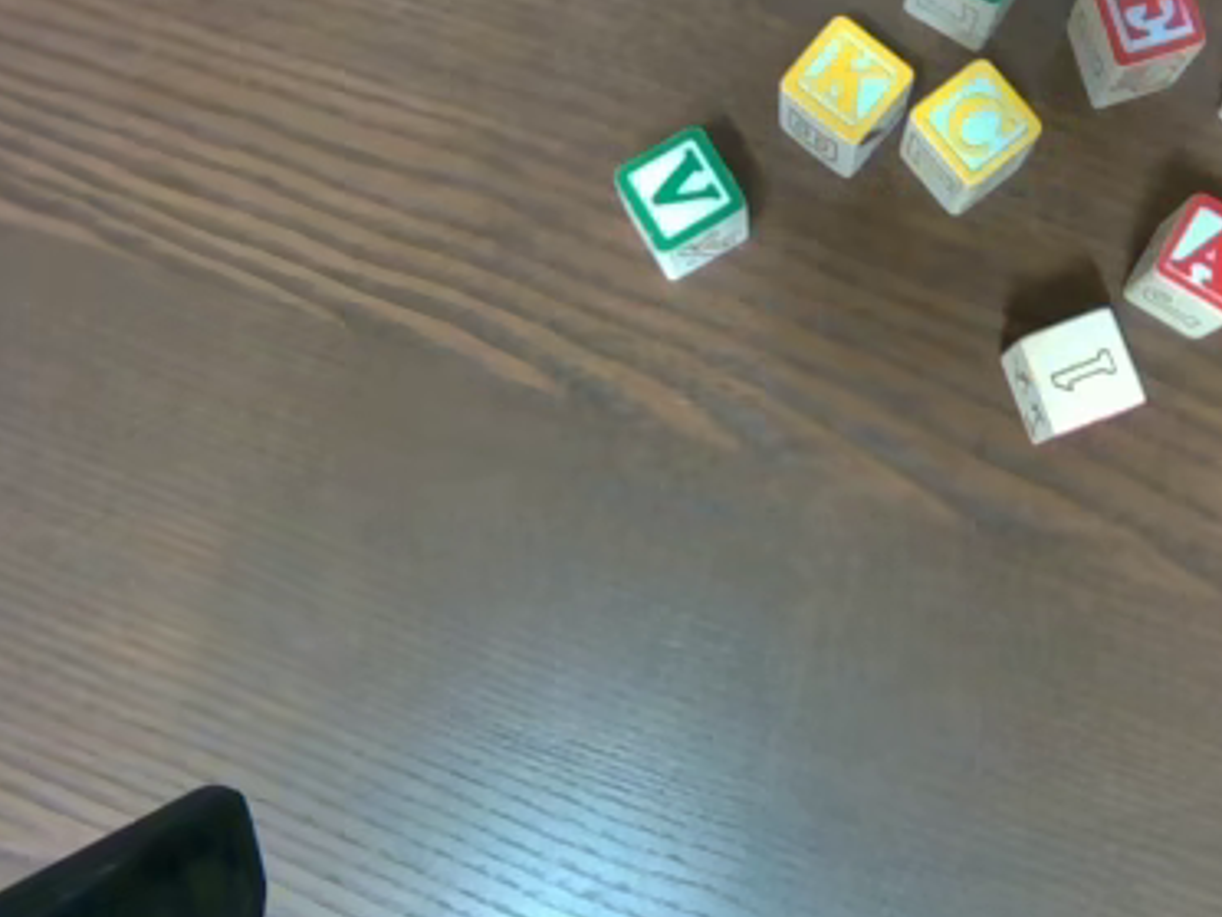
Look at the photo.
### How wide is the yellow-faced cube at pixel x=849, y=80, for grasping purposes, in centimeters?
About 3.4 centimeters, judging by the image.

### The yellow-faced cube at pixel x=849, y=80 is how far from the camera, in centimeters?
The depth is 32.0 centimeters.

